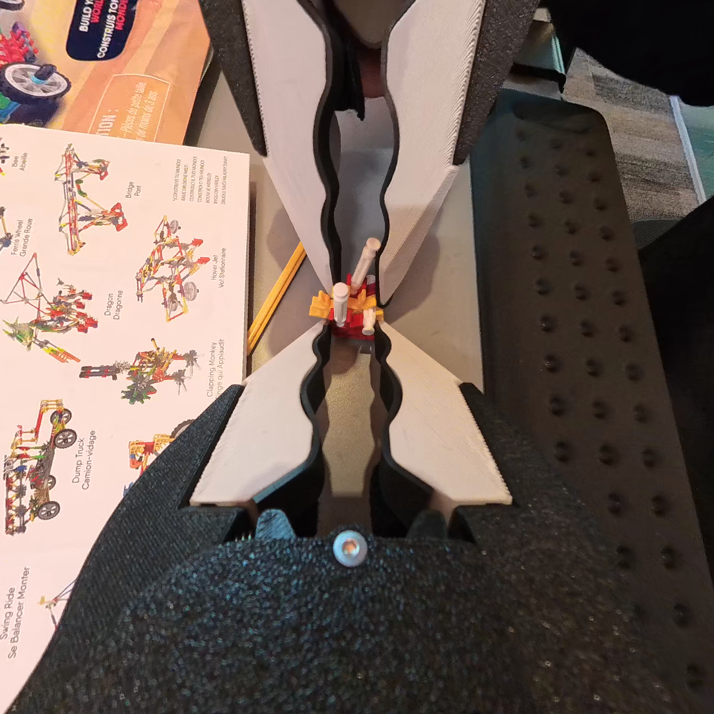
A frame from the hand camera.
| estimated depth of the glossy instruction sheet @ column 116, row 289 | 13.5 cm |
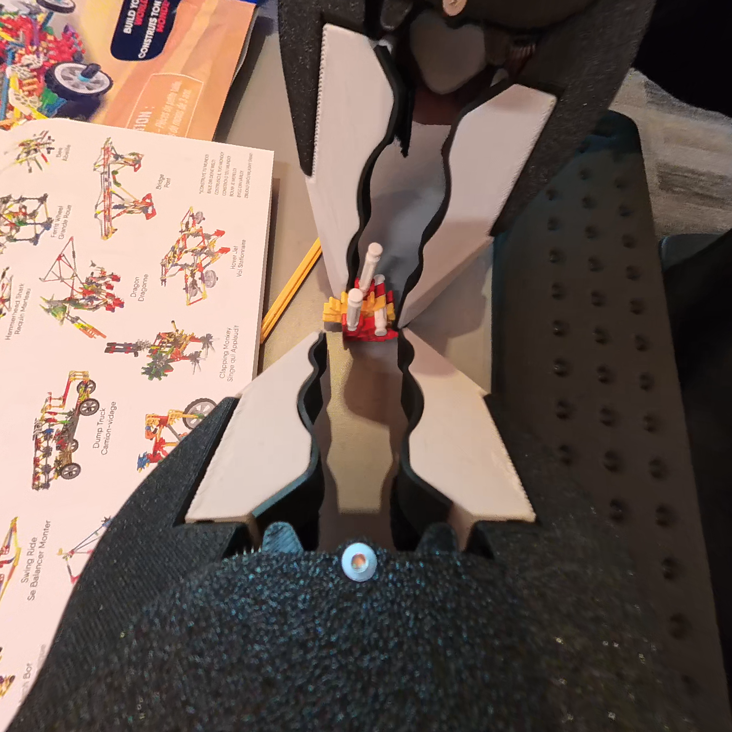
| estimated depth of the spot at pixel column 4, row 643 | 11.2 cm |
